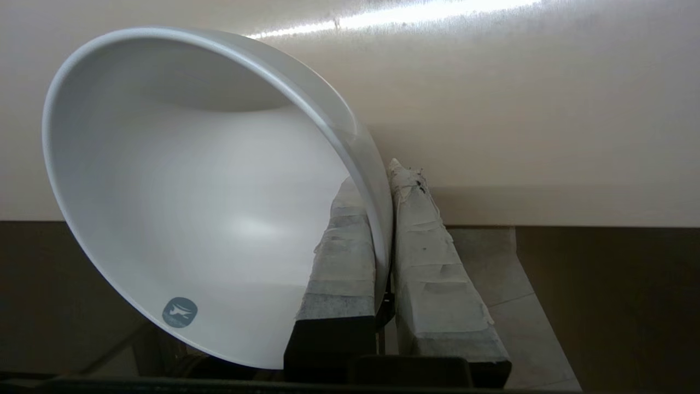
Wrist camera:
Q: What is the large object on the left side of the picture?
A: A white bowl
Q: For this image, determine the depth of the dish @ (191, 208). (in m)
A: It's roughly 0.184 m from the lens.
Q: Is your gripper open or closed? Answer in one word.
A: Closed
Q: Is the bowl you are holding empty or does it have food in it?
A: The bowl is empty.
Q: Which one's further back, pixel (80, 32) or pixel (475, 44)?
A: Pixel (80, 32), I'd say.
